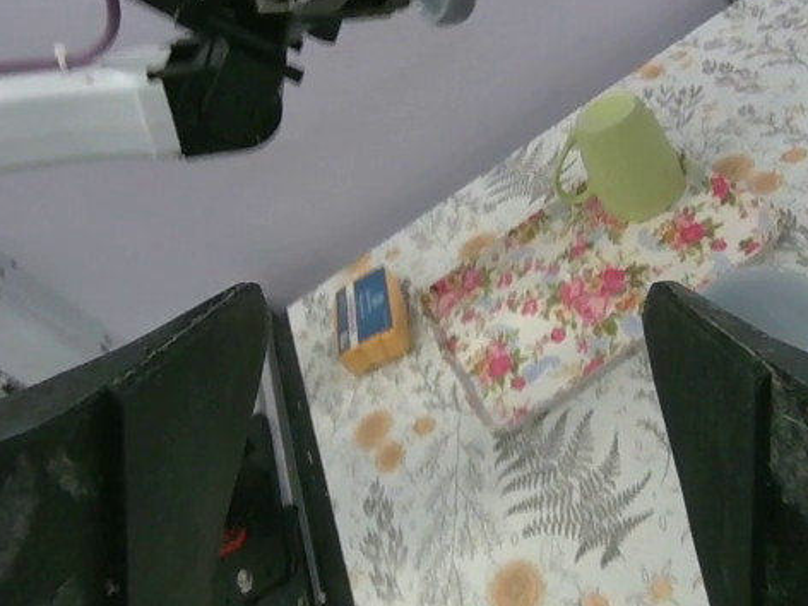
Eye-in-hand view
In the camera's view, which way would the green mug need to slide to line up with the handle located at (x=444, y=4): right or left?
left
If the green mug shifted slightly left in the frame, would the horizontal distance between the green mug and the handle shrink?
yes
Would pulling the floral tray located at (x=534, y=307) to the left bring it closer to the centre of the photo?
yes
